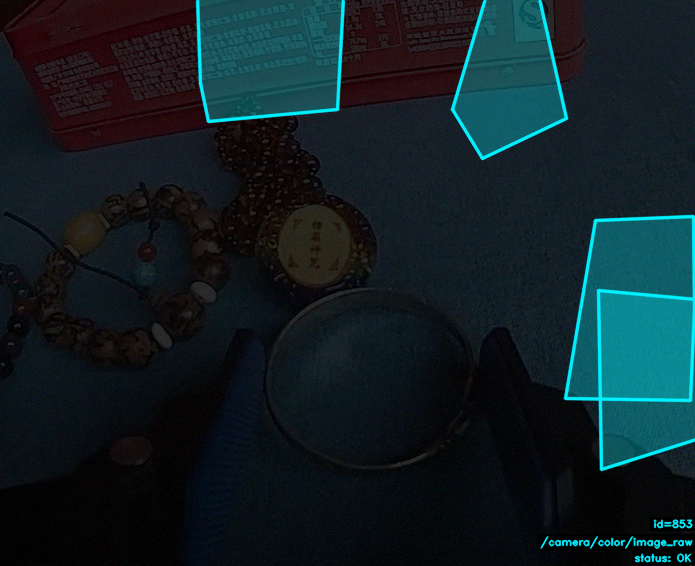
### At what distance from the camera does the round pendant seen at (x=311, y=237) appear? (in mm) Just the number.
161

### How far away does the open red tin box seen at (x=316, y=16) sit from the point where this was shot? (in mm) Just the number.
190

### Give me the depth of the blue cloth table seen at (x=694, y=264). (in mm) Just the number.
136

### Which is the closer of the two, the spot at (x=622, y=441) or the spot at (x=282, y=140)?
spot at (x=622, y=441)

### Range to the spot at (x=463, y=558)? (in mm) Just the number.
105

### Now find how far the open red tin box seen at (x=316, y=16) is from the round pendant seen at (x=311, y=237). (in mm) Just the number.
88

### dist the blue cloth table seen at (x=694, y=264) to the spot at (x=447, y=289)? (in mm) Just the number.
70

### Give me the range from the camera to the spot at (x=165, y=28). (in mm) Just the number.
197

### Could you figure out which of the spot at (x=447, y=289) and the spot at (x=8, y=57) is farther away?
spot at (x=8, y=57)

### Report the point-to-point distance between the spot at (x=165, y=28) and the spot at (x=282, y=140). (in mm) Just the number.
70

